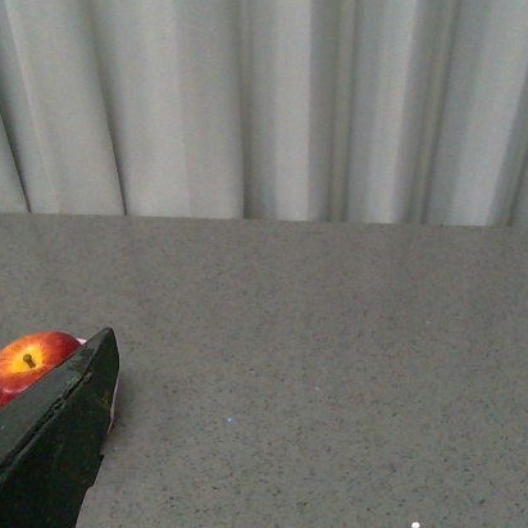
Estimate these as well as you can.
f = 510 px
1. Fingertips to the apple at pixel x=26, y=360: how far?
0.329 metres
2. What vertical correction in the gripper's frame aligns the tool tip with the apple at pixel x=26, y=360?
down by 0.195 metres
